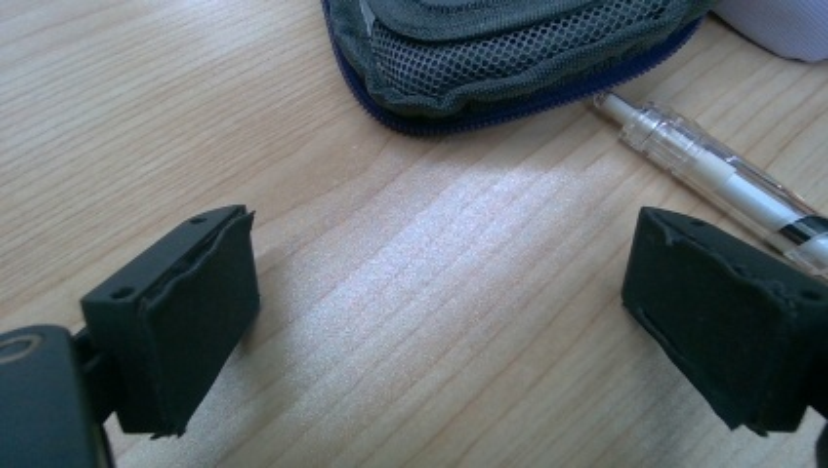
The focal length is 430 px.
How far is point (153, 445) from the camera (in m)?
0.08
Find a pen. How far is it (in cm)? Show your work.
Pixel: (662, 135)
Endpoints: (705, 194), (733, 155)
Span in pixels = √((733 - 705)² + (194 - 155)²) = 48 px
Physical span ≈ 1.2 cm
Depth = focal length · physical span / span in pixels = 430 · 1.2 / 48 = 10.8 cm
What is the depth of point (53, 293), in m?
0.10
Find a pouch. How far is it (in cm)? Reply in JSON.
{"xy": [455, 65], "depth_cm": 10.6}
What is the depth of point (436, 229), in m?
0.11
